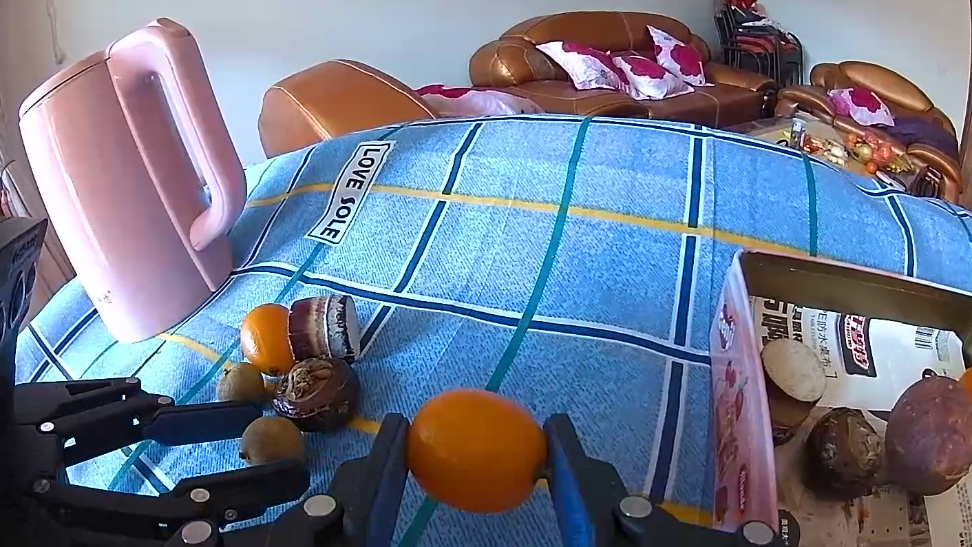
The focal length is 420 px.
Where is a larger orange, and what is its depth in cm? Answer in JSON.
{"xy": [477, 451], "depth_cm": 10.4}
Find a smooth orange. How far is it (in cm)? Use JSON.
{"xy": [263, 336], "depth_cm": 19.3}
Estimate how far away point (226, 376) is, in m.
0.182
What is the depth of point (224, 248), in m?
0.302
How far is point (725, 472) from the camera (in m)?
0.120
